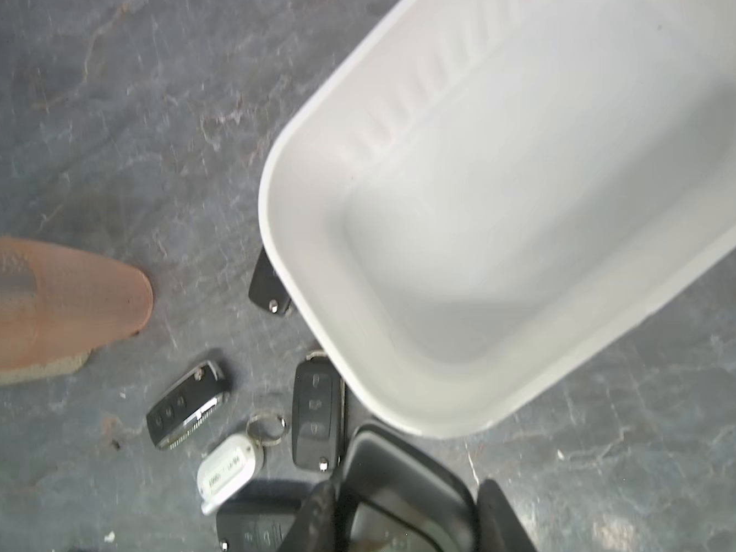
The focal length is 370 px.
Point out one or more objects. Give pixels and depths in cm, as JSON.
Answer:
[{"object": "storage box", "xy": [546, 224], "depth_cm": 20.0}]

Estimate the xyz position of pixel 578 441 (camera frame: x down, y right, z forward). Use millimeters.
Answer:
(86, 118, 194)

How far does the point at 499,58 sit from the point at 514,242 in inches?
4.03

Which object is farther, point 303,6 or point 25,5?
point 25,5

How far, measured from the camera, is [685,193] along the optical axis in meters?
0.176

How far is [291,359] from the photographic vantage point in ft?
0.855

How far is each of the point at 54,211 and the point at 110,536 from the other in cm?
25.6

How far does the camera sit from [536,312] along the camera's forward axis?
0.200 metres

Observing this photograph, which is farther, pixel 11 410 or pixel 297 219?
pixel 11 410

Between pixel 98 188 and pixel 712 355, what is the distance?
44.2 centimetres

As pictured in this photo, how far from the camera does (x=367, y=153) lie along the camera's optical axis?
9.24 inches

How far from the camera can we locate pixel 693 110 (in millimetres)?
176

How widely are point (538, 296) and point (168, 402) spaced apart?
0.255 meters

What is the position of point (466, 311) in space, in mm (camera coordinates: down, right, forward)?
(20, 59, 215)

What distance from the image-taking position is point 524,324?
0.664ft

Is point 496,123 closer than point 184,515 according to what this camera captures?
Yes

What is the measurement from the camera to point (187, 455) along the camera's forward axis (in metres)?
0.289

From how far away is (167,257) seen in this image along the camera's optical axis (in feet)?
0.996
